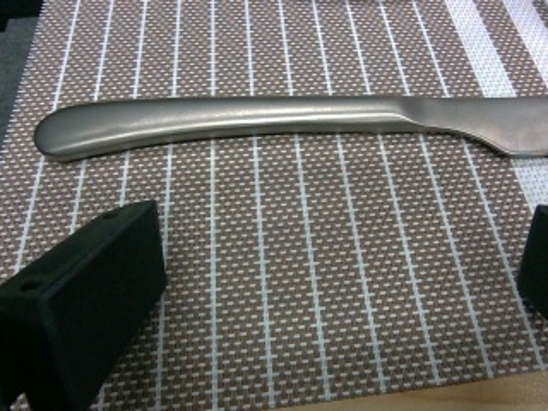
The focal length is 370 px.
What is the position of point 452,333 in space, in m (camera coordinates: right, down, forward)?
(0.043, 0.031, 0.086)

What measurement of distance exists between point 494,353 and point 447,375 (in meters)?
0.01

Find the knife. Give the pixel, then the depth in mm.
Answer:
[286,120], 110 mm

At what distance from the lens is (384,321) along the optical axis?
8.8 centimetres

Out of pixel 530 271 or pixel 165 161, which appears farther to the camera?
pixel 165 161

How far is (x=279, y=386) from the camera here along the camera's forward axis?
0.276 feet

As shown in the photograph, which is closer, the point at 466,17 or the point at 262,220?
the point at 262,220

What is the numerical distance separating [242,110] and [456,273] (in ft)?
0.25

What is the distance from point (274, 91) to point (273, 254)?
0.06m

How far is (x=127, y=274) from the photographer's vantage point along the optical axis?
7.3cm

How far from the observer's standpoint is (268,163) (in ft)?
0.36

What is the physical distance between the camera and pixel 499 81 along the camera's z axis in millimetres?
118

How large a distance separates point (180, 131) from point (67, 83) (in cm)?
4.8

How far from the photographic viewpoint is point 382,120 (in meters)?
0.11

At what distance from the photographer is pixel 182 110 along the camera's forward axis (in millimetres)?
112

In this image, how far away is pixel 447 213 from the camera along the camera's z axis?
9.9 cm

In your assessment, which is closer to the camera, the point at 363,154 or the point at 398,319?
the point at 398,319

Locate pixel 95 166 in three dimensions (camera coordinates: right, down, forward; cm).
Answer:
(-5.2, -1.1, 11.3)
